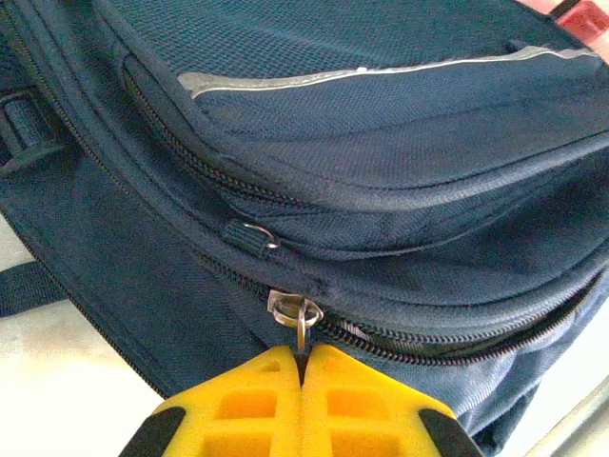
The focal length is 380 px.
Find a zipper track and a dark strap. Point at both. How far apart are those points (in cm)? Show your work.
Zipper track: pixel (204, 170), depth ≈ 8.1 cm
Dark strap: pixel (26, 286), depth ≈ 18.8 cm
Gap across the image ≈ 12.5 cm
Depth gap = 18.8 − 8.1 = 10.7 cm
Straight-line distance = √(gap across the image² + depth gap²) = √(12.5² + 10.7²) = 16.5 cm
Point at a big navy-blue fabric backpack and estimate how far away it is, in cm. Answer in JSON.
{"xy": [392, 162], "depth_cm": 8.9}
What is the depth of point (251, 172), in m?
0.078
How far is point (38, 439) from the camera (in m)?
0.181
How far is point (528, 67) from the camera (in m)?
0.143
